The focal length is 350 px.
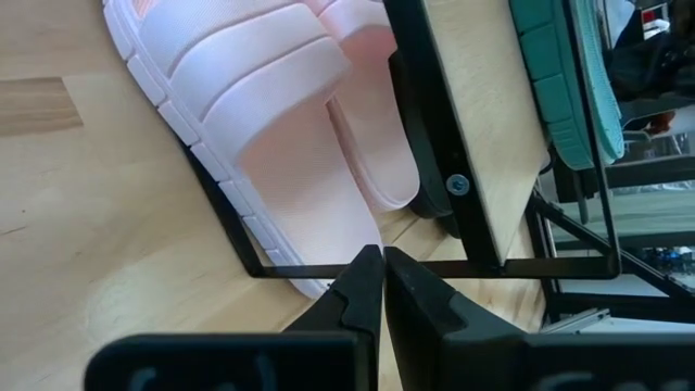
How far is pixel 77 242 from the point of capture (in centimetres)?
15.6

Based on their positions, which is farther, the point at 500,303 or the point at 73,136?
the point at 500,303

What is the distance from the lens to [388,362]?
0.318 meters

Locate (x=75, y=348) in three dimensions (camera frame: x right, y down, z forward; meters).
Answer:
(-0.118, 0.064, 0.150)

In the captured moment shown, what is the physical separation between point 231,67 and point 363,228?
151 millimetres

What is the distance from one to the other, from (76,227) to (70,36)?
91 mm

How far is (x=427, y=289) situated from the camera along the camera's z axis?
0.245 ft

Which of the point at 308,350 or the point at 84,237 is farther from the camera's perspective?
the point at 84,237

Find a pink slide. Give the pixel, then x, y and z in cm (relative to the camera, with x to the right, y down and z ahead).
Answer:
[262, 121], at (-4.3, -3.8, 17.3)

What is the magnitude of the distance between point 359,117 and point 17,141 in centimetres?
20.5

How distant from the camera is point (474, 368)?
0.151 feet

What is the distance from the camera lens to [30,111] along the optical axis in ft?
0.491

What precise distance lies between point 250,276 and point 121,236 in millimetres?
78

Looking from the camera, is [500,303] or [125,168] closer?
[125,168]

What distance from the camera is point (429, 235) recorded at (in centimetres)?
42.2

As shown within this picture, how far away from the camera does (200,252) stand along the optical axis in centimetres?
19.9

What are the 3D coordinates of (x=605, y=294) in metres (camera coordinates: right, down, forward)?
(0.504, 0.190, 0.688)

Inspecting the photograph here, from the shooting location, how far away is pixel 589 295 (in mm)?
711
